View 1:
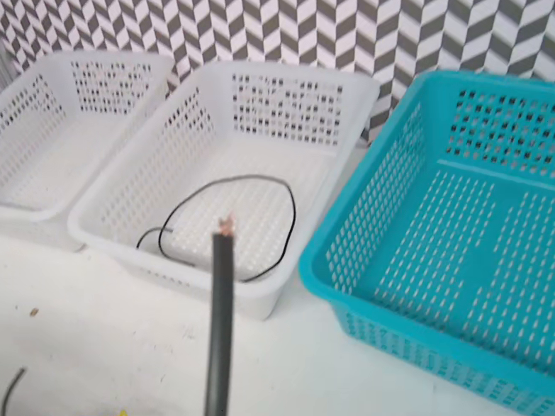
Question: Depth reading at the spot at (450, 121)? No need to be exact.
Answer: 24 in

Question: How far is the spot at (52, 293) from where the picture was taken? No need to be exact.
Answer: 23 in

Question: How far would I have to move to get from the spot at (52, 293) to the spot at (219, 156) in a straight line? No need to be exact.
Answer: 12 in

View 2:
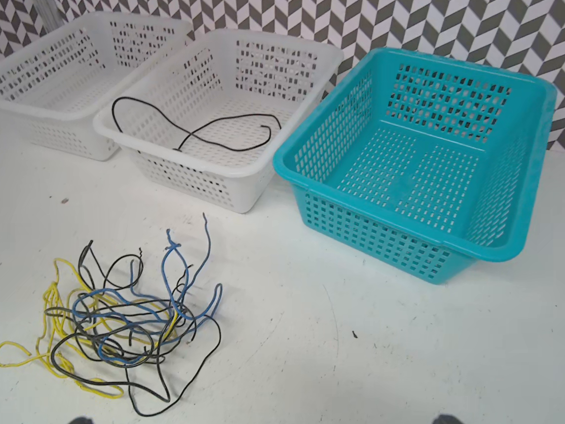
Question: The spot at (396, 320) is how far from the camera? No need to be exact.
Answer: 14 in

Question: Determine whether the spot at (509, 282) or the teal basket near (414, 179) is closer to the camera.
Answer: The spot at (509, 282)

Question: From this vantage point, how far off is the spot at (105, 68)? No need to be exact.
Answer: 30 in

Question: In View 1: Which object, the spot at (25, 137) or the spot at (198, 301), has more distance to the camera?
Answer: The spot at (25, 137)

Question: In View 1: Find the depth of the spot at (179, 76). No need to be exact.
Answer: 29 in

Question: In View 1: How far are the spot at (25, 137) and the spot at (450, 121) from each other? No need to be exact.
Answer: 25 in

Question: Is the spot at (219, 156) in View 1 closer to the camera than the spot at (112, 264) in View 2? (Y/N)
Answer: N

